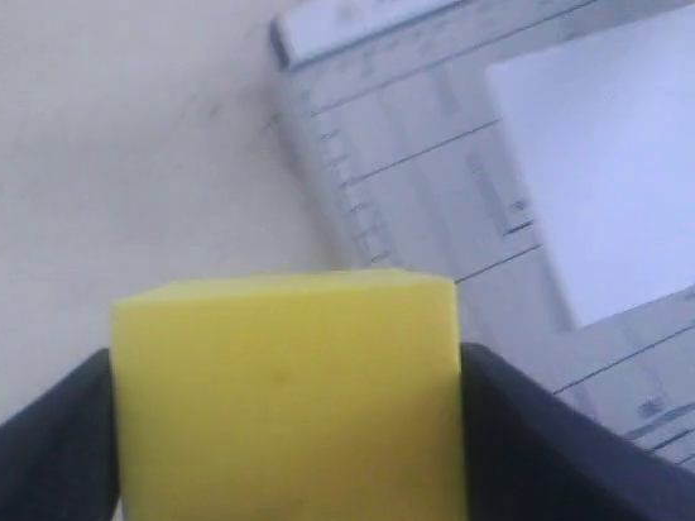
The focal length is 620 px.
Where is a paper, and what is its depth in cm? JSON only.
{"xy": [598, 108], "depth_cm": 25.9}
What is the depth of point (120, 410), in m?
0.112
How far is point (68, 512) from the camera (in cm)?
9.6
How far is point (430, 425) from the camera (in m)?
0.110
